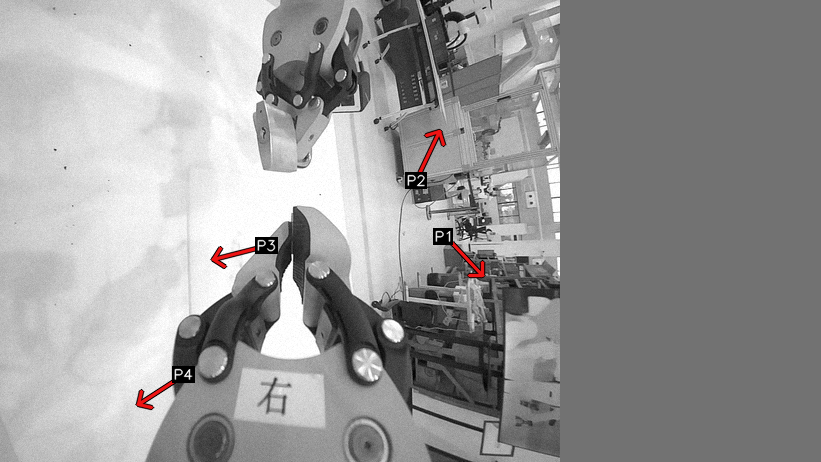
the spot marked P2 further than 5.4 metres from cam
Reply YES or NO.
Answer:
NO.
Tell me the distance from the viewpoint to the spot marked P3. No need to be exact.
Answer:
0.3 metres.
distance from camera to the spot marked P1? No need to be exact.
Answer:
4.5 metres.
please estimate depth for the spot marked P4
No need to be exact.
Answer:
0.2 metres.
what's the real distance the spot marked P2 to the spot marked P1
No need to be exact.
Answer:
3.9 metres.
